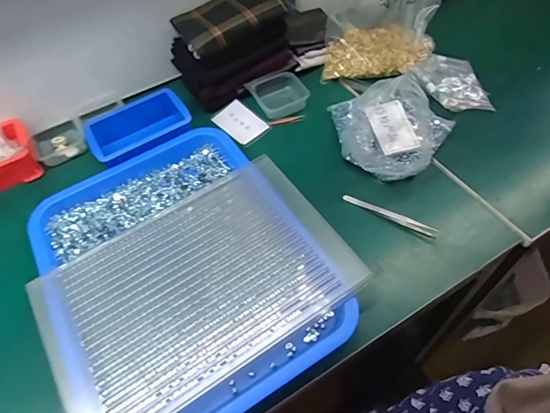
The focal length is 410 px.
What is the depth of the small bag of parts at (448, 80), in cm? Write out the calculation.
Edge pixels: (412, 68), (495, 110)
True span parallel to the image plane ≈ 15.3 cm
Span in the image = √((495 - 412)² + (110 - 68)²) = 93 px
Distance = focal length × true span / span in the image = 410 × 15.3 / 93 = 67.5 cm
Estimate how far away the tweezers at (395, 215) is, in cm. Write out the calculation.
Edge pixels: (343, 195), (437, 235)
True span parallel to the image plane ≈ 13.5 cm
Span in the image = √((437 - 343)² + (235 - 195)²) = 102 px
Distance = focal length × true span / span in the image = 410 × 13.5 / 102 = 54.3 cm
